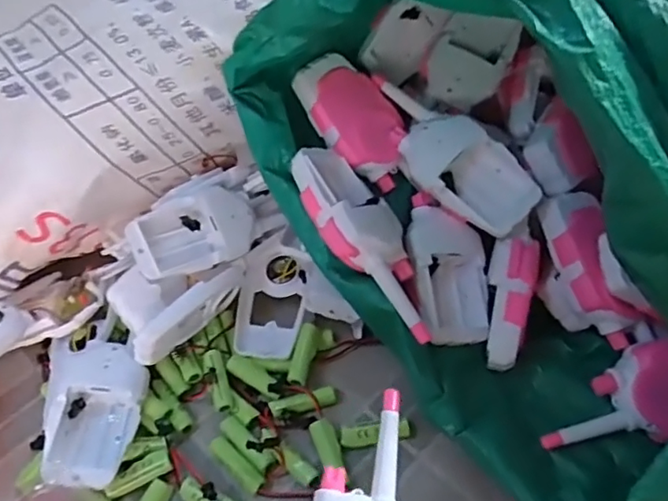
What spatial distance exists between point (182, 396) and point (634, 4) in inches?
16.20

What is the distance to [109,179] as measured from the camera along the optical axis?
461mm

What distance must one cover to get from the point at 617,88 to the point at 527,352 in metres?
0.238

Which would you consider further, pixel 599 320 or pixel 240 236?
pixel 240 236

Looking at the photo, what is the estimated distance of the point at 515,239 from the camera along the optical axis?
0.434 meters

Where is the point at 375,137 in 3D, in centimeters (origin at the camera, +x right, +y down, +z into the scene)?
(3.3, -9.2, 45.8)

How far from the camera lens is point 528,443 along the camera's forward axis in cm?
40.4

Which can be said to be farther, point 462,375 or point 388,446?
point 462,375

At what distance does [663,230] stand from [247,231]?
304 mm

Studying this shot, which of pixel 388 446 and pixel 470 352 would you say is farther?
pixel 470 352

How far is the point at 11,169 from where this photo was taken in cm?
44.0

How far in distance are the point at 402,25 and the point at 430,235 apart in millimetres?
200

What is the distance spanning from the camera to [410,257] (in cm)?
43.5

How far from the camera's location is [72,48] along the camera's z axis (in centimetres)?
45.3

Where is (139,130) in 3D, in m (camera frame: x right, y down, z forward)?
(-0.158, -0.098, 0.456)

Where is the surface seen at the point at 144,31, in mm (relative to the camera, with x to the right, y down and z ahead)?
(-155, -179, 457)

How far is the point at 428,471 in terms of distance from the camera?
0.409m

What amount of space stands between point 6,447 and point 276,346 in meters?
0.231

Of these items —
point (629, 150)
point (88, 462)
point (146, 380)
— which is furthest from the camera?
point (146, 380)

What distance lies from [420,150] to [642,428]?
0.256 m

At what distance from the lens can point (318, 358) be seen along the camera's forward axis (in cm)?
46.9

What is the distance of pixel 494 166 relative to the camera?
1.473 feet

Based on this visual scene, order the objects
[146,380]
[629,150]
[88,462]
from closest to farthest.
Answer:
[629,150], [88,462], [146,380]
